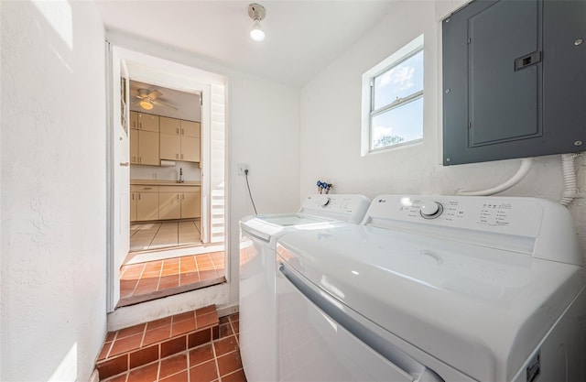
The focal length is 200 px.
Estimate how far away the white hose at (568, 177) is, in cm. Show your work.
Edge pixels: (569, 153), (568, 205)
Real size ≈ 17.0 cm
Size in pixels = sqrt((569 - 568)^2 + (205 - 153)^2) = 52 px
Depth = focal length * real size / size in pixels = 200 * 17.0 / 52 = 65.4 cm
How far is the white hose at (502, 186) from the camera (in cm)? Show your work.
Edge pixels: (455, 194), (532, 158)
Real size ≈ 31.9 cm
Size in pixels = sqrt((532 - 455)^2 + (194 - 158)^2) = 85 px
Depth = focal length * real size / size in pixels = 200 * 31.9 / 85 = 75.1 cm
